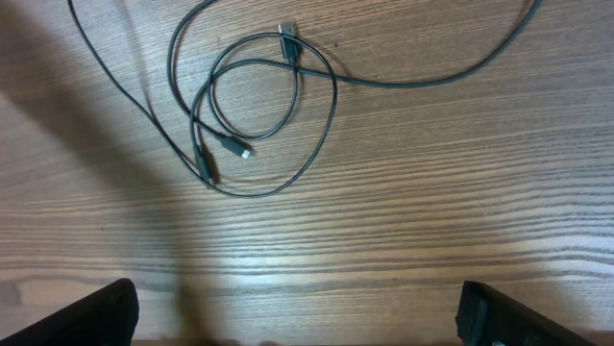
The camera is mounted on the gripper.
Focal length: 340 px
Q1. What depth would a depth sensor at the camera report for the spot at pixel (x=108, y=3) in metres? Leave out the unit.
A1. 0.328

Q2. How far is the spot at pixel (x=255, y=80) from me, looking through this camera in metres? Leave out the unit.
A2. 0.322

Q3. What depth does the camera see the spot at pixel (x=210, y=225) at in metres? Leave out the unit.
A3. 0.379

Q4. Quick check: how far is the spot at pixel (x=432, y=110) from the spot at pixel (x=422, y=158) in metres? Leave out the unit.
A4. 0.044

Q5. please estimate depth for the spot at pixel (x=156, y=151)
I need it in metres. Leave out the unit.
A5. 0.365

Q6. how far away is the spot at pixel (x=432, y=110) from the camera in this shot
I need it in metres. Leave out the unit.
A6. 0.300

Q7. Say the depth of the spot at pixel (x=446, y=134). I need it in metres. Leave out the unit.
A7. 0.303

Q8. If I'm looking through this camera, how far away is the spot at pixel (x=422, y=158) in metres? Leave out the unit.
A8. 0.314

